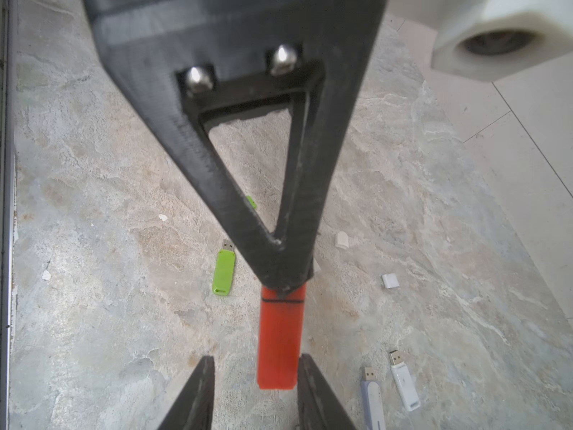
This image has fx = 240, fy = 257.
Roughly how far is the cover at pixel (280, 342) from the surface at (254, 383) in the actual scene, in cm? Best guess: 16.6 cm.
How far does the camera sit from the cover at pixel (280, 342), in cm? Somewhere near 9.4 cm.
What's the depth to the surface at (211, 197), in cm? Estimated at 7.3 cm.
